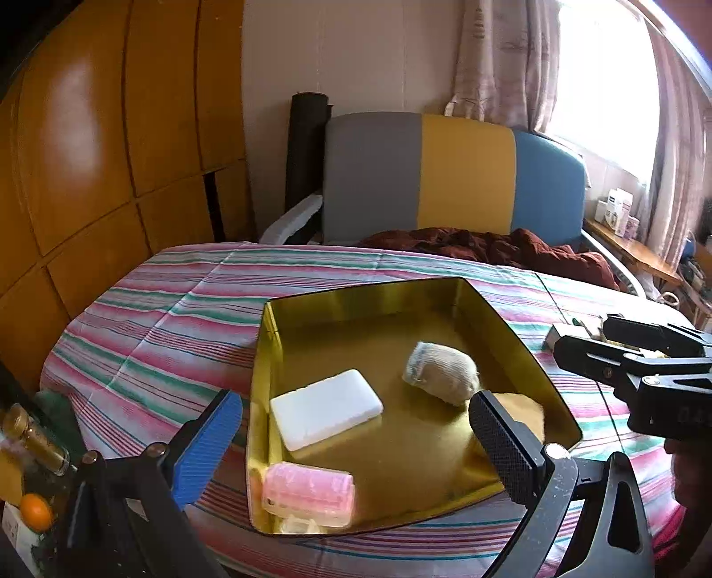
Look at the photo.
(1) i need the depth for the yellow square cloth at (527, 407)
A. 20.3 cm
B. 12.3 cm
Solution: A
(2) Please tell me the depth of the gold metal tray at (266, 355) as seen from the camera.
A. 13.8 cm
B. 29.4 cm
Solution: B
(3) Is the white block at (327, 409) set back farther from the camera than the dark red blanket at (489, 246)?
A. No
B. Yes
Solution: A
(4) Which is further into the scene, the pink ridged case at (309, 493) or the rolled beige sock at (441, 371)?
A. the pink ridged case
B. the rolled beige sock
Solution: B
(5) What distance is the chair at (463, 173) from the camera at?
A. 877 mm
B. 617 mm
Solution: A
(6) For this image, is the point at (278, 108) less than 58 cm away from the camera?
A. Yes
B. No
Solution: B
